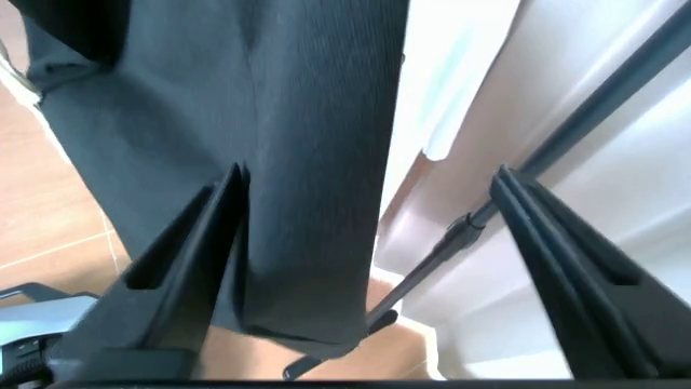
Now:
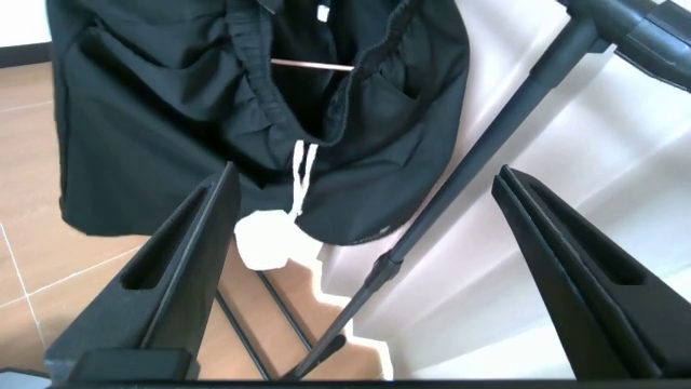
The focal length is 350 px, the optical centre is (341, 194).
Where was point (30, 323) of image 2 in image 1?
[109, 257]
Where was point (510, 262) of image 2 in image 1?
hidden
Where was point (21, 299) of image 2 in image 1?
[102, 235]
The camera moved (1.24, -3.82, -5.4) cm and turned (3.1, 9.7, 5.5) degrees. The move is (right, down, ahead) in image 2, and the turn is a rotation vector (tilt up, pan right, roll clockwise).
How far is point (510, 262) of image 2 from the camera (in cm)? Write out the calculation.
In image 1: hidden, so can't triangulate
Depth ~ 70.2 cm
